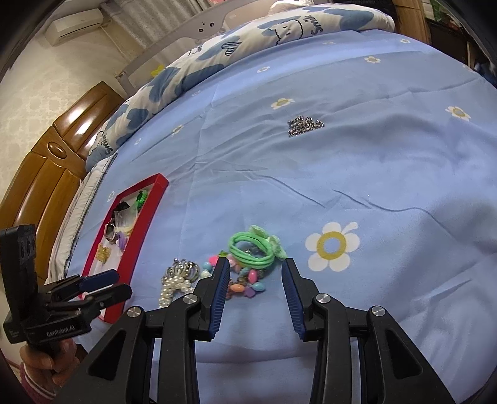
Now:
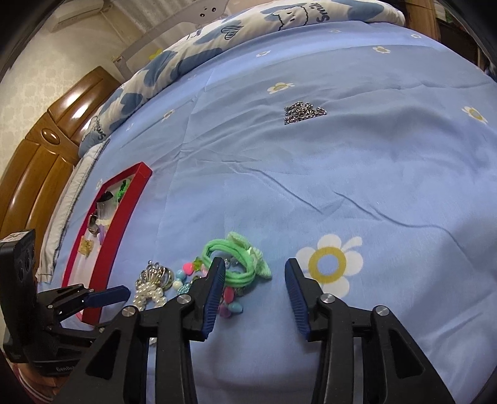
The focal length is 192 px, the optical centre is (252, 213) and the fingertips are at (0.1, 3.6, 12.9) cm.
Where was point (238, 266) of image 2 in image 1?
[259, 254]
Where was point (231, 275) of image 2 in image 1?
[255, 259]
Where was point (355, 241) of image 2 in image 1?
[352, 225]
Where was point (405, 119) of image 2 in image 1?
[391, 126]
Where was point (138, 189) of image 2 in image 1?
[157, 197]
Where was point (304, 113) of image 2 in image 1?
[305, 126]
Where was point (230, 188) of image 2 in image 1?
[246, 192]
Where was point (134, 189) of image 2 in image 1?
[153, 197]
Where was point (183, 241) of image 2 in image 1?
[207, 239]
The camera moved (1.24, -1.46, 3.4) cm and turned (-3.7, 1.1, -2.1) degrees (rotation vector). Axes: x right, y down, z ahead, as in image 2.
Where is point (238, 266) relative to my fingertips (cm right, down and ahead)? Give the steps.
Same point in image 1: (259, 254)
Lens distortion: small
Without the rotation = (259, 254) rotated by (3.7, -1.1, 2.1) degrees = (254, 241)
Disparity in y = 241 - 266 = -25 px
Pixels from centre = 241 - 213 = 28 px
Depth = (focal length * move down - pixels from centre * move ahead) / disparity = (192 * (-1.46) - 28 * 3.4) / (-25) = (-280.32 - 95.2) / (-25) = -375.52 / (-25) = 15.0 cm
Right of the camera: about -1.1 cm
Down from the camera: about 4.3 cm
Offset = (right, down, depth) - fingertips = (-1.1, 4.3, 15.0) - (0.1, 3.6, 12.9) = (-1.2, 0.7, 2.1) cm
Would closing now pinch that exact spot? no
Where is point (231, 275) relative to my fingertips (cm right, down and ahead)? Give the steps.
Same point in image 1: (255, 259)
Lens distortion: small
Without the rotation = (255, 259) rotated by (3.7, -1.1, 2.1) degrees = (250, 246)
Disparity in y = 246 - 275 = -29 px
Pixels from centre = 246 - 213 = 33 px
Depth = (focal length * move down - pixels from centre * move ahead) / disparity = (192 * (-1.46) - 33 * 3.4) / (-29) = (-280.32 - 112.2) / (-29) = -392.52 / (-29) = 13.5 cm
Right of the camera = (x - centre x) * depth / focal length = (231 - 252) * 13.5 / 192 = -1.5 cm
Down from the camera = (y - centre y) * depth / focal length = (275 - 213) * 13.5 / 192 = 4.4 cm
Offset = (right, down, depth) - fingertips = (-1.5, 4.4, 13.5) - (0.1, 3.6, 12.9) = (-1.6, 0.8, 0.6) cm
Would closing now pinch that exact spot? maybe
